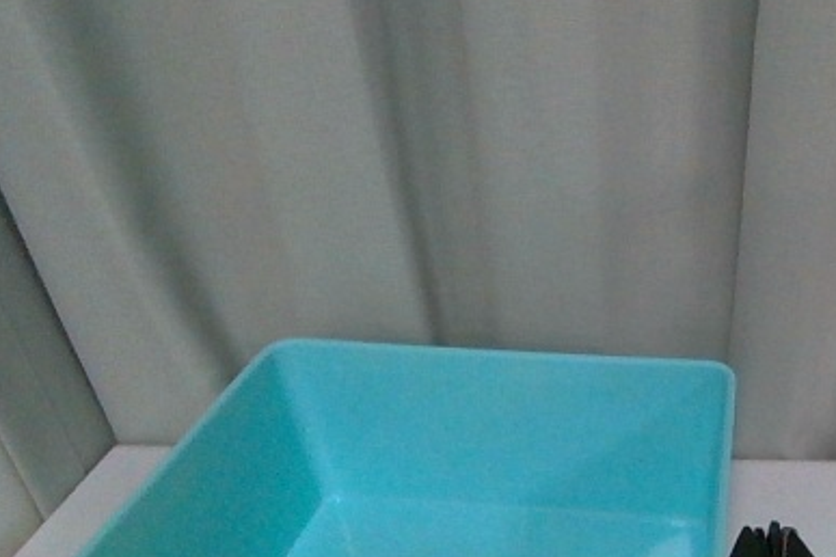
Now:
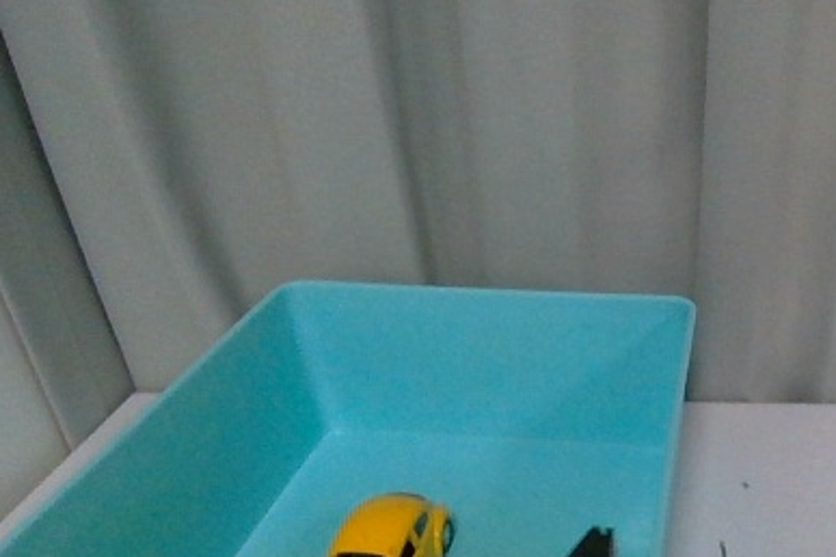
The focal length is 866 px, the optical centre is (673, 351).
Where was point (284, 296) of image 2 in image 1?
[274, 358]
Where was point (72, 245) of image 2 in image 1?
[38, 294]
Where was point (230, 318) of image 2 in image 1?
[215, 374]
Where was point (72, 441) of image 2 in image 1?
[44, 509]
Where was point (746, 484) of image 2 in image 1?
out of view
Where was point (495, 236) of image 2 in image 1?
[509, 286]
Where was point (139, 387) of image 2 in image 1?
[121, 440]
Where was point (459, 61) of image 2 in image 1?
[467, 96]
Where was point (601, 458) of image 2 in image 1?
[627, 530]
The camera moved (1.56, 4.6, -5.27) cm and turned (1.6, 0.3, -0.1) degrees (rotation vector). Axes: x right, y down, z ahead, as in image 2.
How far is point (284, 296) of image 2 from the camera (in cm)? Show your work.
Match in image 1: (274, 358)
Lens distortion: small
Corrected for the turn = (274, 358) rotated by (-1.6, -0.3, 0.1) degrees = (268, 382)
Shift in y = 382 − 296 = 86 px
Pixels from centre = 382 − 351 = 31 px
Depth = (focal length × move down − pixels from centre × move ahead) / shift = (866 × 4.6 − 31 × (-5.27)) / 86 = (3983.6 − (-163.37)) / 86 = 4146.97 / 86 = 48.2 cm
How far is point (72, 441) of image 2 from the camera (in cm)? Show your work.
Match in image 1: (44, 509)
Lens distortion: small
Corrected for the turn = (44, 509) rotated by (-1.6, -0.3, 0.1) degrees = (33, 534)
Shift in y = 534 − 441 = 93 px
Pixels from centre = 534 − 351 = 183 px
Depth = (focal length × move down − pixels from centre × move ahead) / shift = (866 × 4.6 − 183 × (-5.27)) / 93 = (3983.6 − (-964.41)) / 93 = 4948.01 / 93 = 53.2 cm
